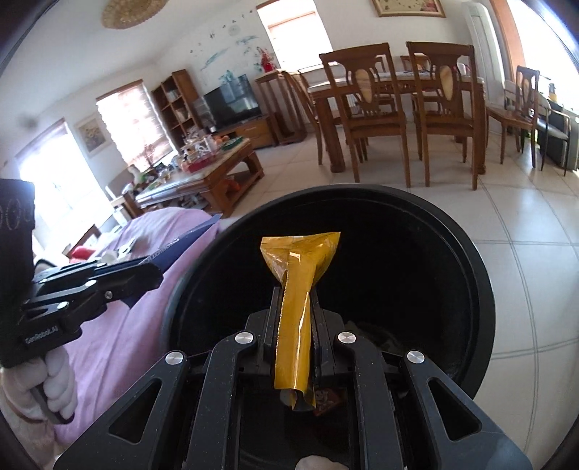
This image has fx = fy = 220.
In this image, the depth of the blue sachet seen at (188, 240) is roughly 14.2 cm.
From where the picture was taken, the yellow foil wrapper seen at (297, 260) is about 11.9 cm away.
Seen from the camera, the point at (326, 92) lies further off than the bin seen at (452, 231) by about 121.3 cm.
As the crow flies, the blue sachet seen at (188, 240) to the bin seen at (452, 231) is 20.0 cm.
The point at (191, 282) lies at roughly 21.8 cm from the camera.
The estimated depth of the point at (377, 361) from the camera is 6.4 cm.
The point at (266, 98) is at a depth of 266.0 cm.
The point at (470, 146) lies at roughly 144.7 cm from the camera.
